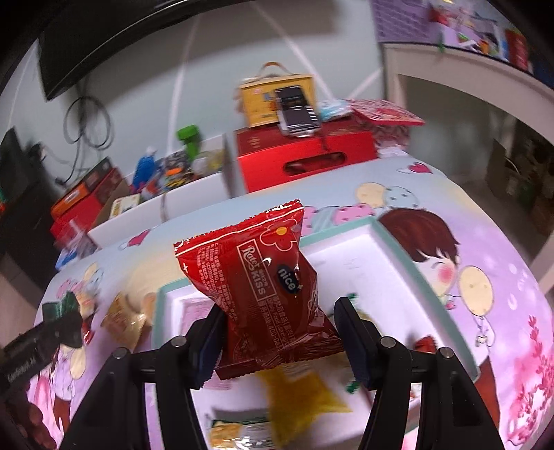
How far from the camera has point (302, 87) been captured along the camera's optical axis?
462mm

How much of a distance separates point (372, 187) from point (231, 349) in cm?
33.5

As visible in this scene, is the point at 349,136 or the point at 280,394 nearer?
the point at 280,394

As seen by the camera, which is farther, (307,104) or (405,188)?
(307,104)

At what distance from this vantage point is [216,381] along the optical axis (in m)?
0.180

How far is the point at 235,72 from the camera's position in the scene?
48.5 cm

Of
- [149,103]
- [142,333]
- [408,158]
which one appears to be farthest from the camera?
[149,103]

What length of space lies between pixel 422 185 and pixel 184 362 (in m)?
0.410

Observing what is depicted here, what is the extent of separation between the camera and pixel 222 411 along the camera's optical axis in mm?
156

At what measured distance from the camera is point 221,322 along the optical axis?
3.64 inches

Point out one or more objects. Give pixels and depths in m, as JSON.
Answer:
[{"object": "tray", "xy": [350, 270], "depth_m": 0.243}, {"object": "red packet", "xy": [267, 294], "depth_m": 0.096}]

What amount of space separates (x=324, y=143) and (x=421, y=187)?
0.240 metres

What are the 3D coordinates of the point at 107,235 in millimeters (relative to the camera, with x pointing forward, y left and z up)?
(413, 445, 23)

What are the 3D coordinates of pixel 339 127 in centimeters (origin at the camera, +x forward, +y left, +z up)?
(47.2, -14.9, 29.7)

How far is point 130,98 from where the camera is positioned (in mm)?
437

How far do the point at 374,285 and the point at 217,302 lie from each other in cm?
18.6

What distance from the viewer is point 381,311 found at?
0.654ft

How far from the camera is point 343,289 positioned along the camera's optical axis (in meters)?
0.228
